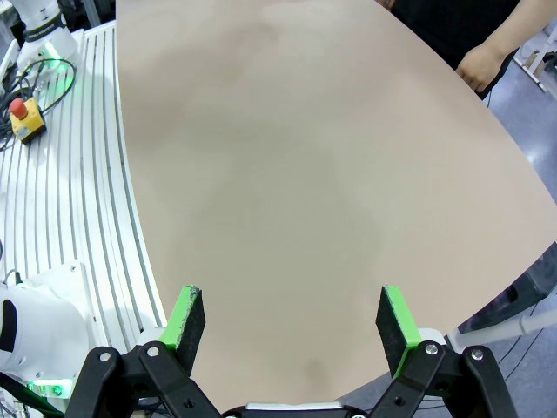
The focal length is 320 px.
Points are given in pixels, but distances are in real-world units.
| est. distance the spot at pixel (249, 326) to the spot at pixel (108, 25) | 1.023m |
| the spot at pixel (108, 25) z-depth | 0.779m |
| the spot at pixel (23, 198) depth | 0.499m |
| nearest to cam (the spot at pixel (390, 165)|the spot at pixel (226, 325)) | The spot at pixel (226, 325) |
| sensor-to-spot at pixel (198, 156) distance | 0.380m |
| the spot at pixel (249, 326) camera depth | 0.296m |
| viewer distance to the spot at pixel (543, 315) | 0.633m |
